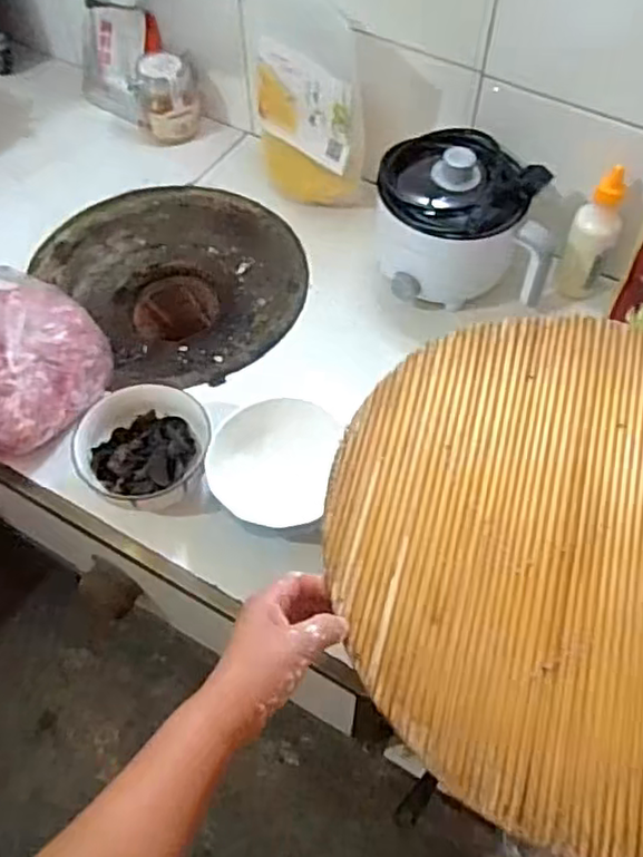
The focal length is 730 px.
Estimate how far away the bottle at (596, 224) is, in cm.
84.4
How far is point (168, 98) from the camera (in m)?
0.986
